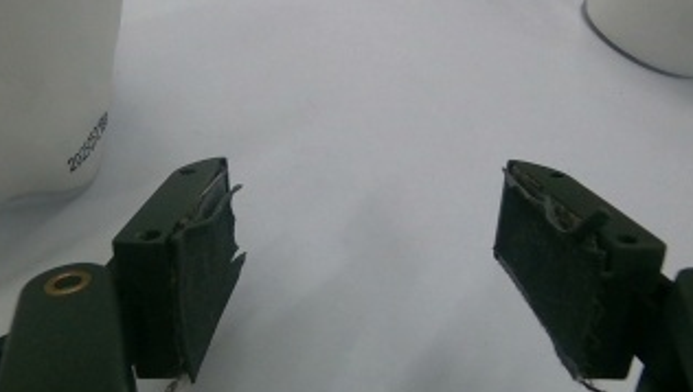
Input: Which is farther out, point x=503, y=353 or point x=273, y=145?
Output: Point x=273, y=145
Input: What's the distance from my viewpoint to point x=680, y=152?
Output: Approx. 21.8 centimeters
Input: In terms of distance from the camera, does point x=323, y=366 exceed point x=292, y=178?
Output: Nope
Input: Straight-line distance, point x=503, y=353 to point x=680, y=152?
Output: Approx. 15.5 centimeters
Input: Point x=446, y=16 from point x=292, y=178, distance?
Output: Approx. 13.9 centimeters
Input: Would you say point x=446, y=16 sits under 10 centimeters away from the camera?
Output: Nope
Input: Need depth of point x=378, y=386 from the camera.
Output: Approx. 11.3 centimeters
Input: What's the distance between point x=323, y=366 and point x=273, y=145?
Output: Approx. 7.2 centimeters
